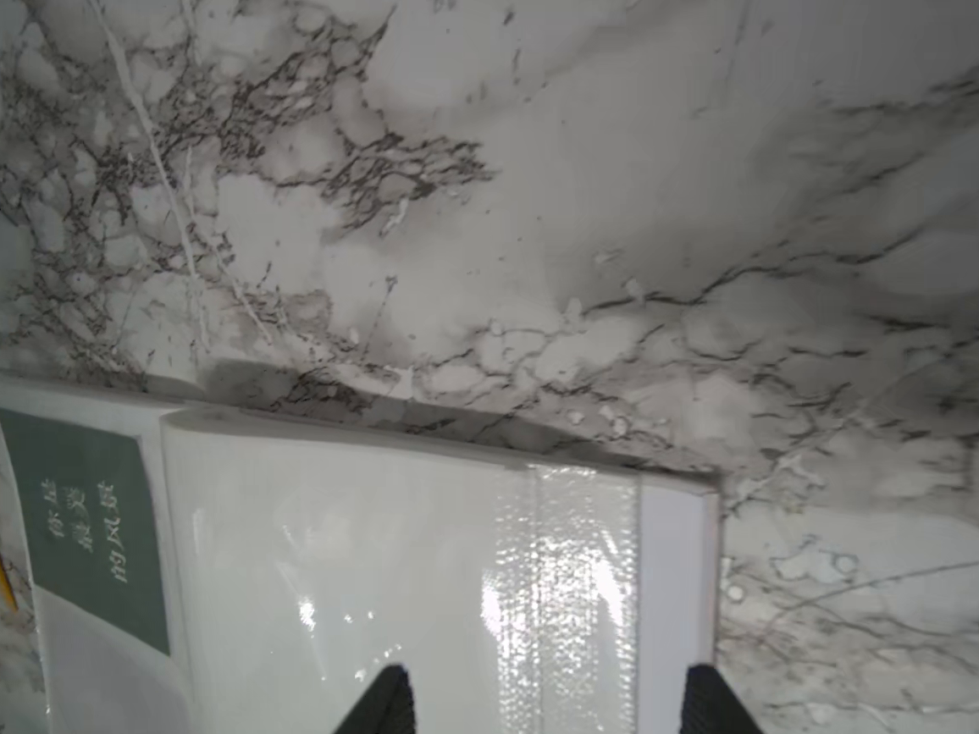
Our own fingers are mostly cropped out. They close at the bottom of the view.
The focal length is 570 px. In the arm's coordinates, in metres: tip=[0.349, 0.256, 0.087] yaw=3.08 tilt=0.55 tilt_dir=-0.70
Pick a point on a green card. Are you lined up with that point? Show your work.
Green card: pixel (77, 466)
Where the gripper would land: (668, 542)
Error right in the picture ≈ -0.306 m
Error up in the picture ≈ -0.020 m (as if seen from straight overhead; perspective puts the point's pixel above the landing spot)
Picture right, in the arm's axes = (cos(yaw), sin(yaw)) = (cos(3.08), sin(3.08)) = (-0.998, 0.062)
Picture up, in the arm's axes = (-sin(yaw), cos(yaw)) = (-0.062, -0.998)
Move = error right × picture right + error up × picture up = -0.306 × (-0.998, 0.062) + (-0.020) × (-0.062, -0.998) = (0.307, 0.001) m
Target = tip + move = (0.349, 0.256) + (0.307, 0.001) = (0.656, 0.257) m
Distance to move = √(0.307² + 0.001²) = 0.307 m
Lined up (within 0.02 m)? 0.307 ≥ 0.02, so no
